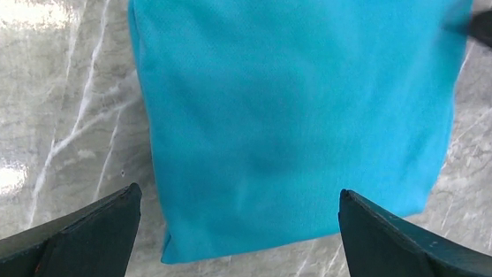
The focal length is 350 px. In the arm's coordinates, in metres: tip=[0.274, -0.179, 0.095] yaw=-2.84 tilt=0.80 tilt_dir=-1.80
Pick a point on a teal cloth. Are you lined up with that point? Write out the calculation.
Teal cloth: at (299, 61)
Going straight down, the gripper lands at: (194, 164)
Error right in the picture ≈ 0.069 m
Error up in the picture ≈ 0.060 m
Picture right, in the arm's axes = (cos(yaw), sin(yaw)) = (cos(-2.84), sin(-2.84)) = (-0.955, -0.297)
Picture up, in the arm's axes = (-sin(yaw), cos(yaw)) = (0.297, -0.955)
Move = error right × picture right + error up × picture up = 0.069 × (-0.955, -0.297) + 0.060 × (0.297, -0.955) = (-0.048, -0.078) m
New position = tip + move = (0.274, -0.179) + (-0.048, -0.078) = (0.226, -0.257) m
Distance to move = √((-0.048)² + (-0.078)²) = 0.092 m
Lined up (within 0.02 m)? 0.092 ≥ 0.02, so no
